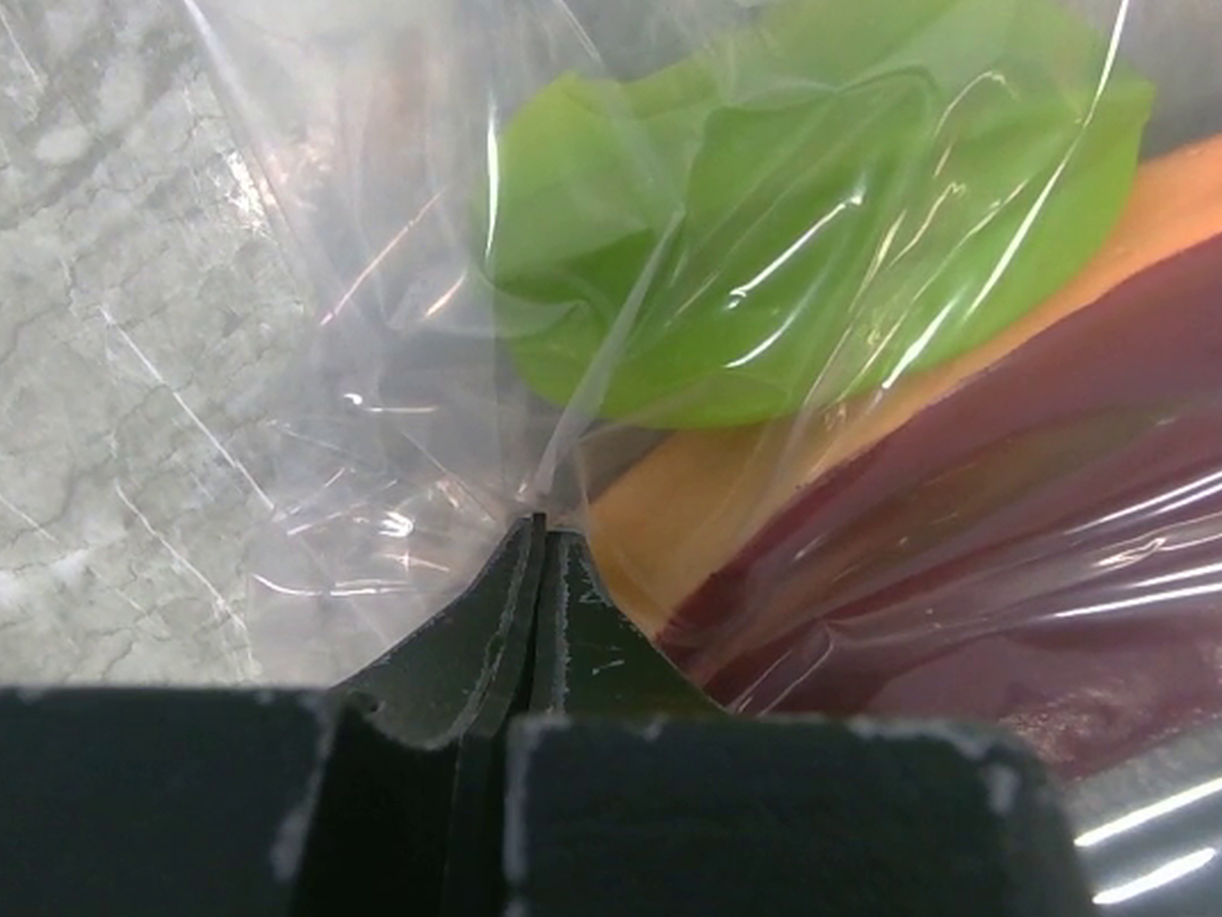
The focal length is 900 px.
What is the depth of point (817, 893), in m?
0.029
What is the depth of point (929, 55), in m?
0.149
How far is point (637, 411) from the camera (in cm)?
16.7
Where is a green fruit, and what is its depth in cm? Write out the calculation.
Location: (780, 224)
Endpoints: (496, 307), (1150, 87)
Size in pixels = sqrt((1150 - 496)^2 + (307 - 87)^2) = 690 px
Actual size: about 11.9 cm
Depth = focal length * actual size / size in pixels = 900 * 11.9 / 690 = 15.5 cm
